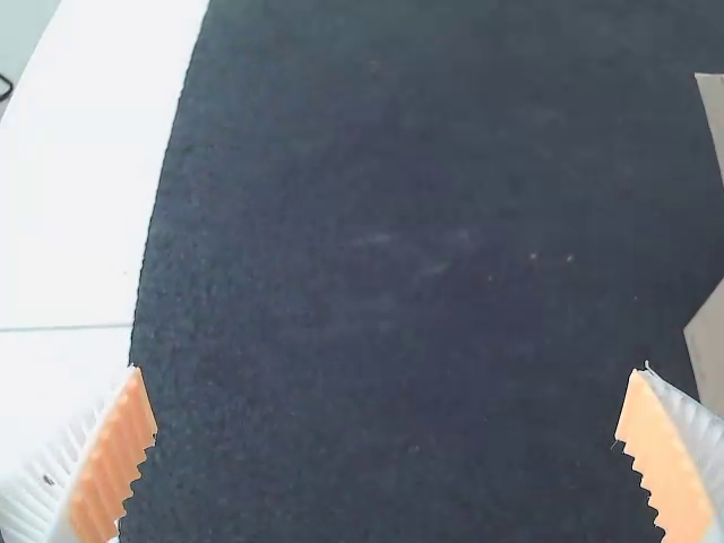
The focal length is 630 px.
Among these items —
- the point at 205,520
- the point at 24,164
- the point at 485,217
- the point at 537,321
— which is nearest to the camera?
the point at 205,520

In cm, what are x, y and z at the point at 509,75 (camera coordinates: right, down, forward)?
(10.4, -18.1, 51.1)

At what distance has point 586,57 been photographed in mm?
520

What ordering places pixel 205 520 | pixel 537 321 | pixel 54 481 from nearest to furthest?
pixel 54 481 → pixel 205 520 → pixel 537 321

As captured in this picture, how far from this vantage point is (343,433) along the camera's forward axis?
37.7 cm

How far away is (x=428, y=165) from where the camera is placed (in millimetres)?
468

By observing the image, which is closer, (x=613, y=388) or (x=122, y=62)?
(x=613, y=388)

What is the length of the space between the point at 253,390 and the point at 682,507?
335mm

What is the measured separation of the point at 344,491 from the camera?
36.0cm

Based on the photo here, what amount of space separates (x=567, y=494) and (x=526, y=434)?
0.048 metres

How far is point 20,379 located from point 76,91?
0.322 meters

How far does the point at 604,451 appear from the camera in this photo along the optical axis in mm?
359

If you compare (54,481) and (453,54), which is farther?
(453,54)

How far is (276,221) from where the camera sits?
45.3 centimetres

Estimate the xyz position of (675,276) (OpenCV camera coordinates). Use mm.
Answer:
(207, -4, 411)

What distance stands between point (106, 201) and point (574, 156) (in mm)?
388

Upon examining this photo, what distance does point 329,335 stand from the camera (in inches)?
16.09

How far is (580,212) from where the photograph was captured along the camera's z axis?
0.441 metres

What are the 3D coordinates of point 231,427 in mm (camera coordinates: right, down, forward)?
(-102, 93, 383)

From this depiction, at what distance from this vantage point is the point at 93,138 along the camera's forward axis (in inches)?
20.44

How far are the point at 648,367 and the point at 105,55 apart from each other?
0.609 m

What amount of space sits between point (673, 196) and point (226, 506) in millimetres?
397

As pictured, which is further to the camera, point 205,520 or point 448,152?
point 448,152
